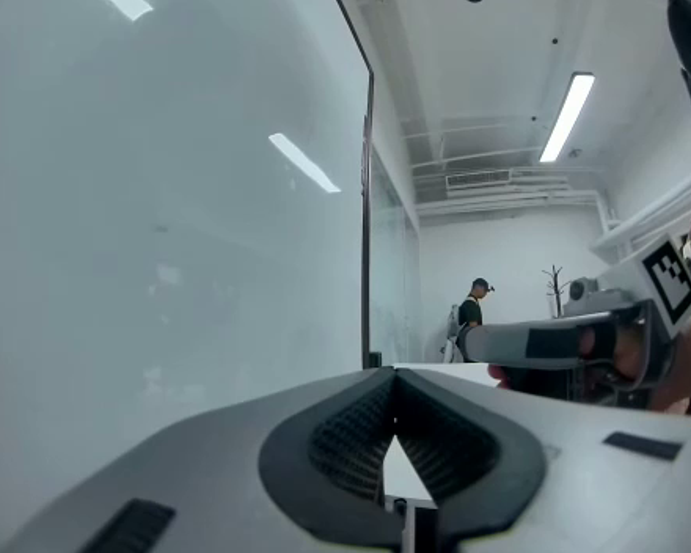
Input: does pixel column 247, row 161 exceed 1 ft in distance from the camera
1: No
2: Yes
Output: 1
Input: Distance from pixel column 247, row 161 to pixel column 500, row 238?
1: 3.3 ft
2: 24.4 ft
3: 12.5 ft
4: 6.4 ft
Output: 3
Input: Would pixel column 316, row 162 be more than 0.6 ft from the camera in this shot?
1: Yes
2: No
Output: 1
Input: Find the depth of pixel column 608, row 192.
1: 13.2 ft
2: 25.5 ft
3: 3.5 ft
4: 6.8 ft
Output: 4
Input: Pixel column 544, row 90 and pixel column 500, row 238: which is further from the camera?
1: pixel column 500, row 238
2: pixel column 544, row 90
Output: 1
